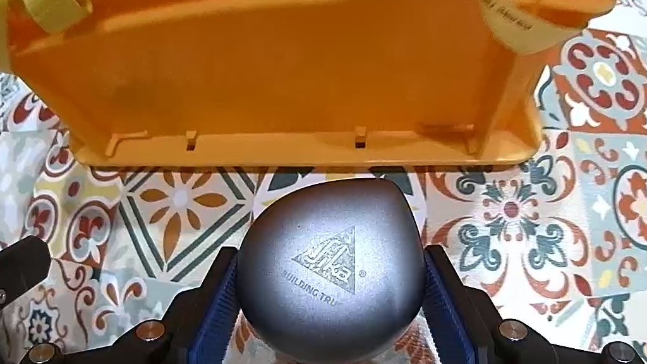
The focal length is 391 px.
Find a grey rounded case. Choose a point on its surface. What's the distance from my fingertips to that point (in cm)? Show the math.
Where the fingertips would meet: at (333, 264), depth ≈ 12.9 cm
Grey rounded case: at (330, 278), depth ≈ 9.6 cm
Forward = object depth - fingertip depth = 9.6 - 12.9 = -3.3 cm
Right of the fingertips ≈ -0.1 cm
Down from the fingertips ≈ -0.6 cm
Distance = √(forward² + right² + down²) = √((-3.3)² + (-0.1)² + (-0.6)²) = 3.4 cm
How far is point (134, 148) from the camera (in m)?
0.217
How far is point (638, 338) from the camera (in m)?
0.142
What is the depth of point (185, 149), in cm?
21.2
